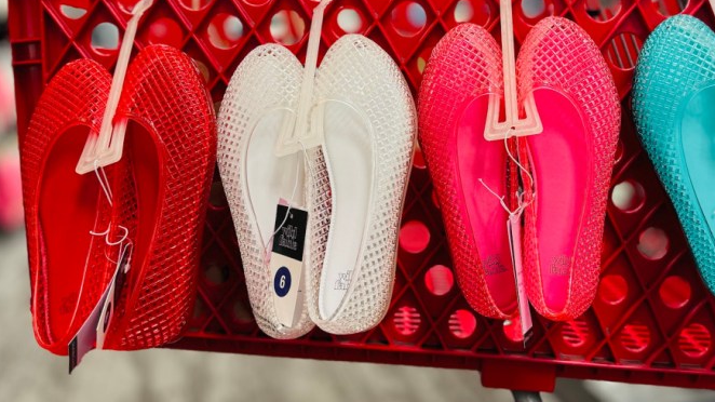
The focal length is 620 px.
In the real world, how wide is the white jelly flat shoe at pixel (358, 184)?
a: 0.318 meters
b: 0.157 meters
c: 0.077 meters
c
Jaw opening for the red jelly flat shoe at pixel (162, 196)?
a: 0.517 meters
b: 0.140 meters
c: 0.269 meters
d: 0.073 meters
d
What's the range from the camera to the teal jelly flat shoe at pixel (706, 160)?
a: 0.510 meters
b: 0.760 meters
a
Give me a length estimate for the red jelly flat shoe at pixel (162, 196).
a: 0.527 meters
b: 0.115 meters
c: 0.247 meters
c
How much length does the white jelly flat shoe at pixel (358, 184) have?
a: 0.239 meters
b: 0.162 meters
a
